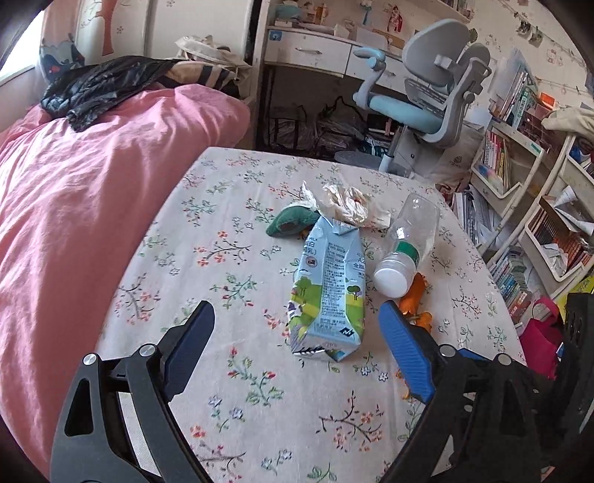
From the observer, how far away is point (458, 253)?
29.8cm

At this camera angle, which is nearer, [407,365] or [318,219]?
[407,365]

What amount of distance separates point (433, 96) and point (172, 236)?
892 millimetres

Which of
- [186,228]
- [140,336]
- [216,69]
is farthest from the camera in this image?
[216,69]

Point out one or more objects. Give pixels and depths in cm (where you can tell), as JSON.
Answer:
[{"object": "green scrap", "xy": [290, 223], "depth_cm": 23.4}, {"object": "grey-blue desk chair", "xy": [427, 100], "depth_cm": 60.6}, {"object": "floral tablecloth", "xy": [241, 390], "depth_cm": 14.0}, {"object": "pink bed", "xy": [93, 186]}, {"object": "light blue milk carton", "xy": [329, 286], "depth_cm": 18.4}, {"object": "clear plastic bottle", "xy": [405, 249]}]

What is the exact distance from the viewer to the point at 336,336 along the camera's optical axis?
143 millimetres

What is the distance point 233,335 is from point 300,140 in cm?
141.1

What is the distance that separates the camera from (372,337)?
0.190m

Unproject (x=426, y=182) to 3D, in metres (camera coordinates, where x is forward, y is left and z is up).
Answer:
(0.926, -0.618, 0.277)

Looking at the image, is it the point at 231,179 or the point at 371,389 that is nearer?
the point at 371,389

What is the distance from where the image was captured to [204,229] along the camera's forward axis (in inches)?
9.74

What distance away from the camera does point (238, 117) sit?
542 mm

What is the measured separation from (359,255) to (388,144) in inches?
56.21

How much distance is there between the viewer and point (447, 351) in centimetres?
6.6

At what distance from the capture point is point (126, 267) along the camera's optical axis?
191 mm

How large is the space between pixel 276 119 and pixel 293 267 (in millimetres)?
1324

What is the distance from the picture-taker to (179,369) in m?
0.066

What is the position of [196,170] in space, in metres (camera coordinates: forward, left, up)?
(0.322, 0.155, 0.111)
